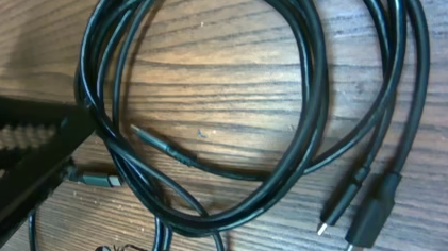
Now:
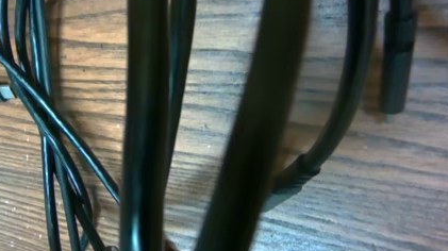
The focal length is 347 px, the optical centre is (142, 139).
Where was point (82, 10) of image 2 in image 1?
[183, 39]
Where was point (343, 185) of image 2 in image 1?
[424, 173]
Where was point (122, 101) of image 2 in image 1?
[218, 111]
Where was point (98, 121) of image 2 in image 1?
[197, 128]
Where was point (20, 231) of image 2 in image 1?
[125, 226]
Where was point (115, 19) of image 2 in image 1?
[212, 45]
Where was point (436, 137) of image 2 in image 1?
out of view
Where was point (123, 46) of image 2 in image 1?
[219, 66]
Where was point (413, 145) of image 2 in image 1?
out of view
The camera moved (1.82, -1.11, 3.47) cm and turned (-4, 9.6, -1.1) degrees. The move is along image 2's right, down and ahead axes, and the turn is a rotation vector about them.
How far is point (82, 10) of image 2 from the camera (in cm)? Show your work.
In image 1: (183, 39)
Lens distortion: small
Without the rotation = (183, 39) rotated by (4, -9.6, 1.1) degrees = (127, 13)
Disparity in x = 127 − 82 = 45 px
Pixels from centre = 127 − 142 = -15 px
Depth = (focal length × move right − pixels from centre × move ahead) / disparity = (347 × 1.82 − (-15) × 3.47) / 45 = (631.54 − (-52.05)) / 45 = 683.59 / 45 = 15.2 cm
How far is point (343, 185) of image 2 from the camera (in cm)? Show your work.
In image 1: (424, 173)
Lens distortion: small
Without the rotation = (424, 173) rotated by (4, -9.6, 1.1) degrees = (337, 151)
Disparity in y = 151 − 185 = -34 px
Pixels from centre = 151 − 139 = 12 px
Depth = (focal length × move down − pixels from centre × move ahead) / disparity = (347 × (-1.11) − 12 × 3.47) / (-34) = (-385.17 − 41.64) / (-34) = -426.81 / (-34) = 12.6 cm
